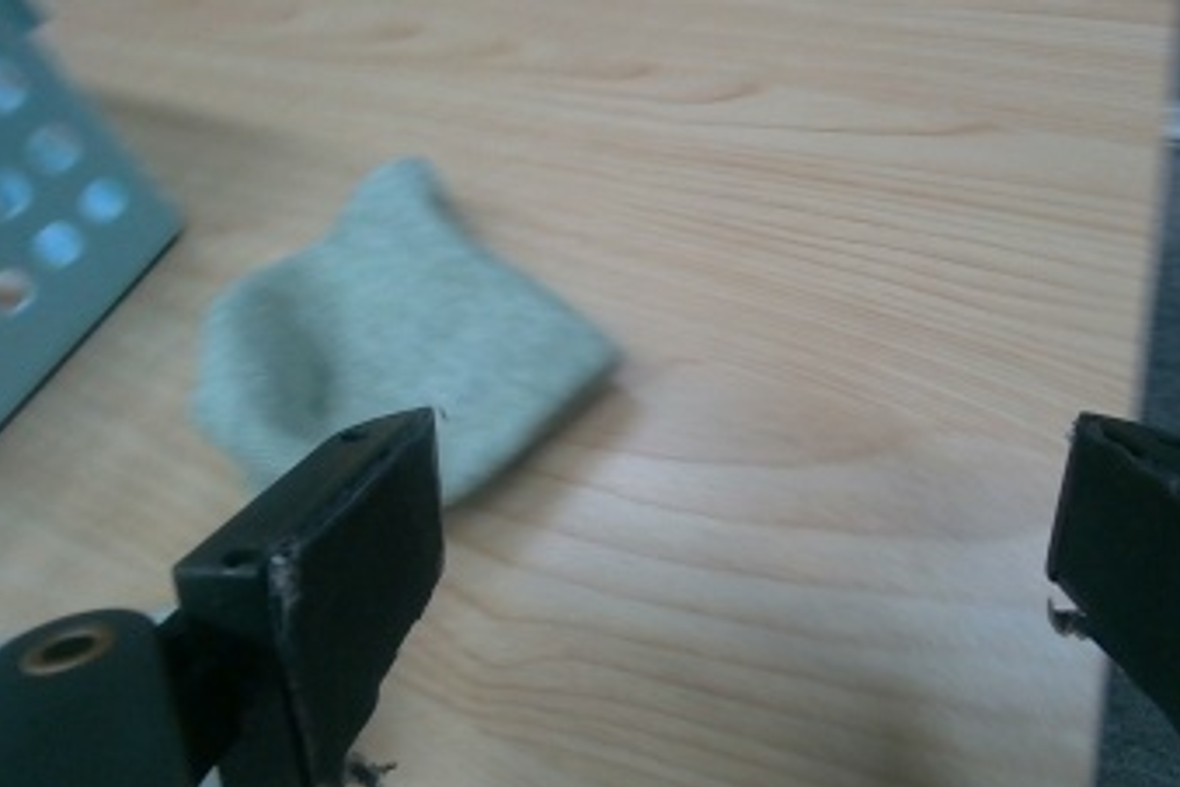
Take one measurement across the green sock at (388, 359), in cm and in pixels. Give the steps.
True size ≈ 6.5 cm
Edge pixels: (249, 475), (504, 264)
Size in the image = √((504 - 249)² + (475 - 264)²) = 331 px
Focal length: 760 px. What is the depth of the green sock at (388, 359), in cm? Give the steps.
Distance = focal length × true size / size in the image = 760 × 6.5 / 331 = 14.9 cm
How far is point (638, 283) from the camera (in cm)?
18.5
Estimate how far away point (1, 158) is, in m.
0.16
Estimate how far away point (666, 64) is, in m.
0.23
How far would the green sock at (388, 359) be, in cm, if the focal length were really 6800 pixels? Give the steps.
Distance = focal length × true size / size in the image = 6800 × 6.5 / 331 = 133.5 cm
